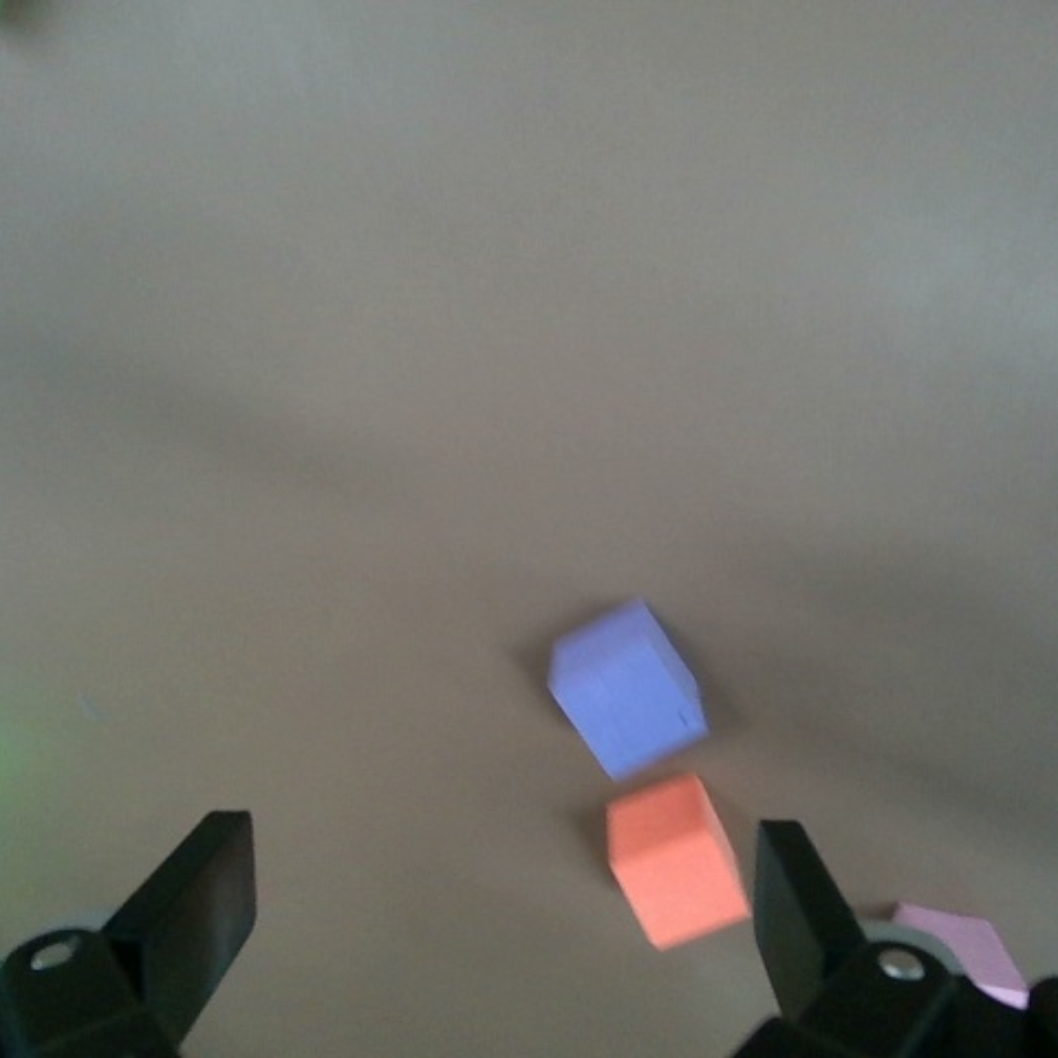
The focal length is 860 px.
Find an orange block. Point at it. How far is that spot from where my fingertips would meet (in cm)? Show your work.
Where the fingertips would meet: at (506, 861), depth: about 16.4 cm
Orange block: at (668, 847), depth: about 46.1 cm
Ahead = object depth - fingertip depth = 46.1 - 16.4 = 29.7 cm
Right of the fingertips: about 6.9 cm
Down from the fingertips: about 10.5 cm
Straight-line distance = sqrt(ahead^2 + right^2 + down^2) = sqrt(29.7^2 + 6.9^2 + 10.5^2) = 32.2 cm
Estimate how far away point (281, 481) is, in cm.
47.9
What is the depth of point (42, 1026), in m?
0.088
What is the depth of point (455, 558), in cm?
48.7
